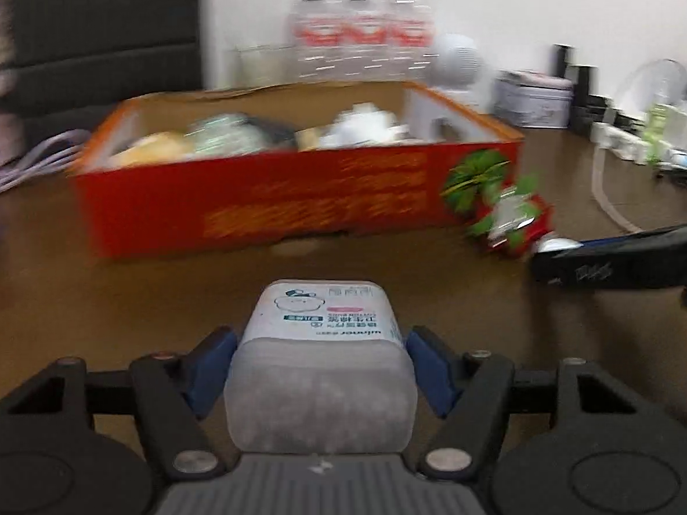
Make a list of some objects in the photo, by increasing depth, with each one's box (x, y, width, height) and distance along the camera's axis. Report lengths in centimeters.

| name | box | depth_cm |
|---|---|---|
| red cardboard box | [73, 82, 449, 176] | 27.3 |
| red green strawberry toy | [441, 150, 111, 106] | 28.8 |
| clear plastic bottle | [641, 83, 31, 80] | 50.0 |
| white power strip | [591, 122, 59, 43] | 50.7 |
| white round device | [431, 34, 51, 55] | 55.1 |

